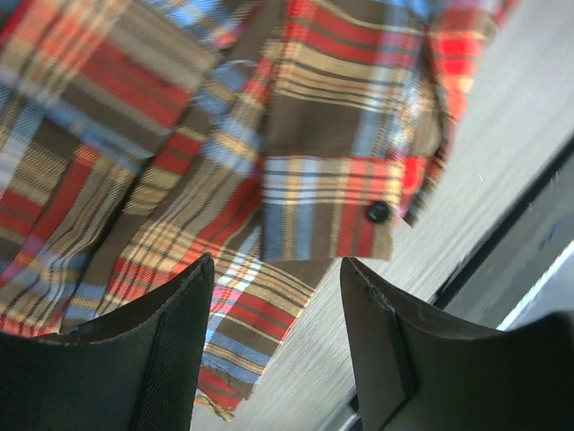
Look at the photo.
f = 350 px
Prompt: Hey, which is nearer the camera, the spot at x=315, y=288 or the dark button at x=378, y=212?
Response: the dark button at x=378, y=212

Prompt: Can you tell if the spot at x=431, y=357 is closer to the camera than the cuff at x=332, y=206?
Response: yes

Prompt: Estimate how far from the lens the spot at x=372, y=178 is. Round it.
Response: 17 centimetres

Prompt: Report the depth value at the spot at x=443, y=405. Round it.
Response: 6 centimetres

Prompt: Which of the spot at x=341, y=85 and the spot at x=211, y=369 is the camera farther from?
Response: the spot at x=211, y=369

